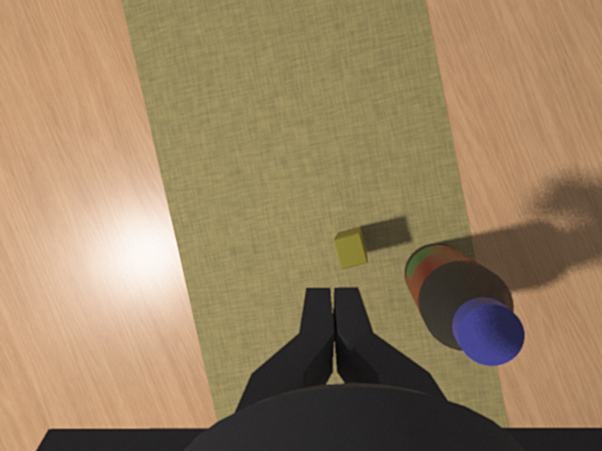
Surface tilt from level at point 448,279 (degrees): 67
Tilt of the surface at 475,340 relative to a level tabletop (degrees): 0
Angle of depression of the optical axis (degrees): 80
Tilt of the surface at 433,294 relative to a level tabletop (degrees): 67
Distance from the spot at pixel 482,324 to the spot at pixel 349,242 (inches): 4.6
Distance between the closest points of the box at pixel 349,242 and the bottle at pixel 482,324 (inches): 1.3
